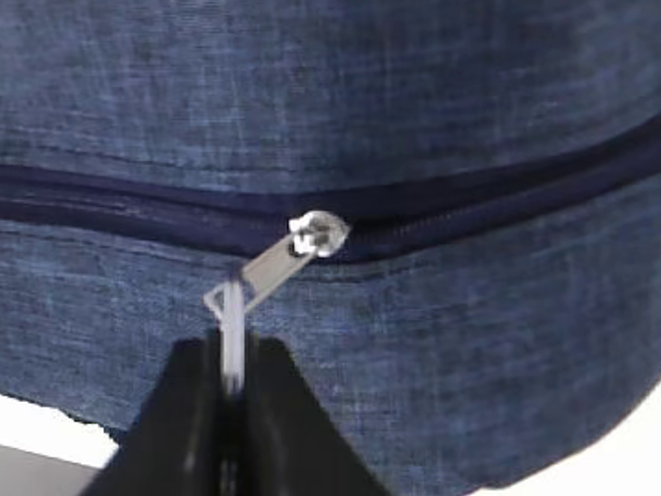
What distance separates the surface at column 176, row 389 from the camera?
10.0 cm
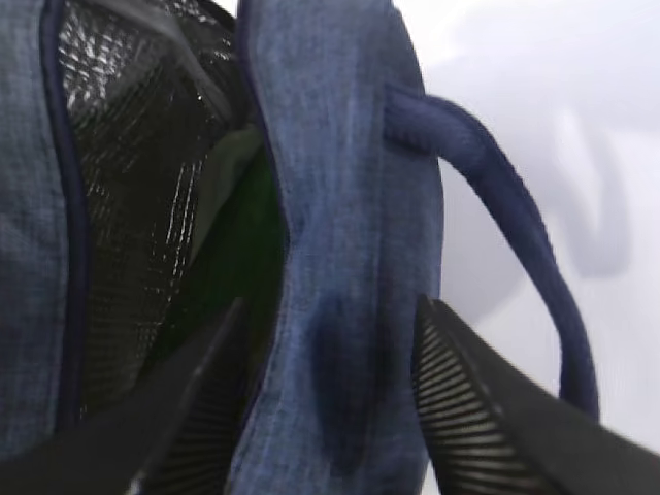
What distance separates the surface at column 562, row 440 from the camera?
6.6 cm
